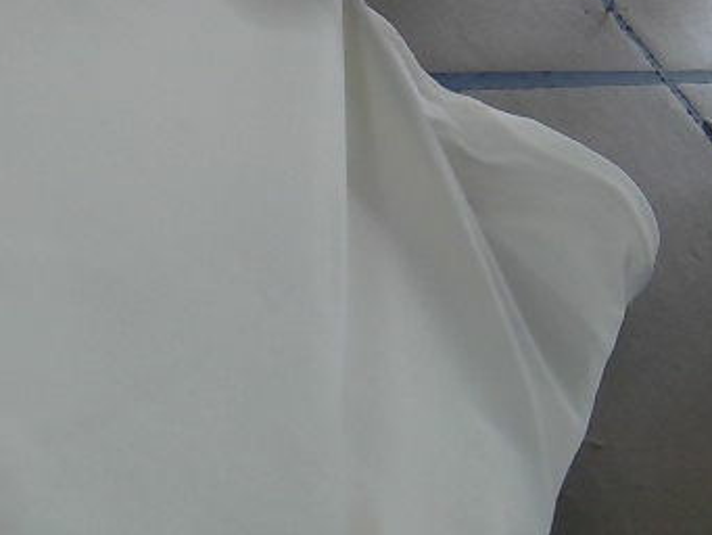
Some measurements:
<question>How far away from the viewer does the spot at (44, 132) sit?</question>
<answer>227mm</answer>
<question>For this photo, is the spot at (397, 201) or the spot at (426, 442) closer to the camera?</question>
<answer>the spot at (426, 442)</answer>
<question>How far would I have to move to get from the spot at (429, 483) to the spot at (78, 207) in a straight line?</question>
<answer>111mm</answer>
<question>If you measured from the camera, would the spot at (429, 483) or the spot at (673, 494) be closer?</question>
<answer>the spot at (429, 483)</answer>
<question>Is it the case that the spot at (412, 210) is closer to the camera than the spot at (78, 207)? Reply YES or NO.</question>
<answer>NO</answer>
